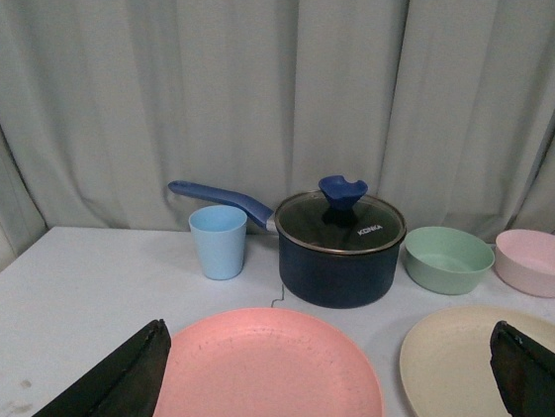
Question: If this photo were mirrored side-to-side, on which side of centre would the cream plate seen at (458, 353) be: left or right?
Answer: Left

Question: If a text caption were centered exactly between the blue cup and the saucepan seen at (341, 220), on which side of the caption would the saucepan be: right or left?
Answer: Right

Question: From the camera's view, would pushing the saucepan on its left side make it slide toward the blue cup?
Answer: No

